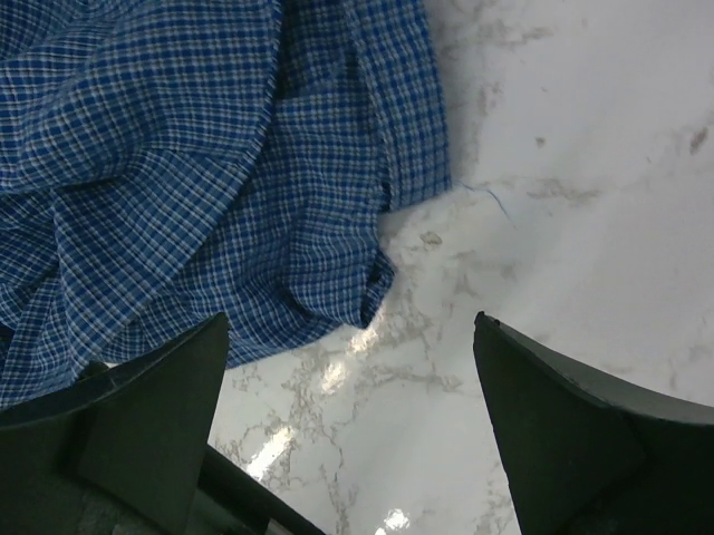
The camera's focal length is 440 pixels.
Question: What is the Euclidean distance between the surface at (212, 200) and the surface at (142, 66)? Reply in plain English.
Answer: Measured in 3D, the distance from the surface at (212, 200) to the surface at (142, 66) is 7.0 centimeters.

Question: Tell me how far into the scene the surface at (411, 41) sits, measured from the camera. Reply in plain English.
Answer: The z-distance from the camera to the surface at (411, 41) is 21.7 centimeters.

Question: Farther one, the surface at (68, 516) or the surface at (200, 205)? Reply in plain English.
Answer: From the camera's viewpoint, the farther of the surface at (68, 516) and the surface at (200, 205) is the surface at (200, 205).

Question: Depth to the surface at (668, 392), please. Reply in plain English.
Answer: The photo places the surface at (668, 392) at a depth of 26.5 centimeters.

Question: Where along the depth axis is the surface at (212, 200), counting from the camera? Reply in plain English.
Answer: In camera coordinates, the surface at (212, 200) has a depth of 22.8 centimeters.

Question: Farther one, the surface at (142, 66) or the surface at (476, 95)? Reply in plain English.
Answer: Ranking the surface at (142, 66) and the surface at (476, 95) by depth, the farther comes out as the surface at (476, 95).

